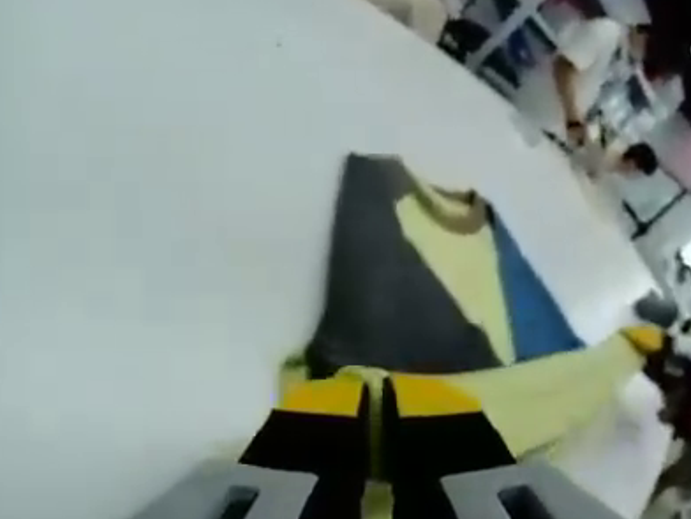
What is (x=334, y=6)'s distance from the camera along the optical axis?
532mm

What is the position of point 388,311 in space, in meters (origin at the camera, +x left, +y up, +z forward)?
(-0.024, -0.030, 0.211)

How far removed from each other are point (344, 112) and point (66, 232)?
0.883ft

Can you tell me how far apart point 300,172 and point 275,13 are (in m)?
0.267

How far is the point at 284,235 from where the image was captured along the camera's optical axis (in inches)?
8.06

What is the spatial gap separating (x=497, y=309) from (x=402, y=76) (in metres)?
0.394

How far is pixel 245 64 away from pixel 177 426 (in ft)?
0.879

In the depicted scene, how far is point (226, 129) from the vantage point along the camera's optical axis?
219 mm

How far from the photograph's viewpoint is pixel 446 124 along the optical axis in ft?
1.683

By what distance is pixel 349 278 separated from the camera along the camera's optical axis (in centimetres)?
20.9

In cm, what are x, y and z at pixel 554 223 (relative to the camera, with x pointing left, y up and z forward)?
(-38.4, 5.9, 61.3)

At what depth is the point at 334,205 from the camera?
24.6cm

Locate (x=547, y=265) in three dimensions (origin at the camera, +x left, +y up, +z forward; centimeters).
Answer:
(-27.3, -1.5, 45.8)

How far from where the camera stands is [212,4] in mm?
290

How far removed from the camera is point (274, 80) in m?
0.284

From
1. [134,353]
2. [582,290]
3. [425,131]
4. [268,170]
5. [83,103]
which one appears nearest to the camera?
[134,353]

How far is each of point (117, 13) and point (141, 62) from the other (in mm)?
69

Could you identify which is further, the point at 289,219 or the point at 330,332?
the point at 289,219

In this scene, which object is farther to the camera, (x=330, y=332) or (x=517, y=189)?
(x=517, y=189)

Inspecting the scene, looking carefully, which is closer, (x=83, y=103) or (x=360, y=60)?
(x=83, y=103)

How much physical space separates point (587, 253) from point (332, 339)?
726 millimetres

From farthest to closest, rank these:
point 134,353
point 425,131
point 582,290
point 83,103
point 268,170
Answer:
point 582,290, point 425,131, point 268,170, point 83,103, point 134,353

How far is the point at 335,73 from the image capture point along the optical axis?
36.8cm
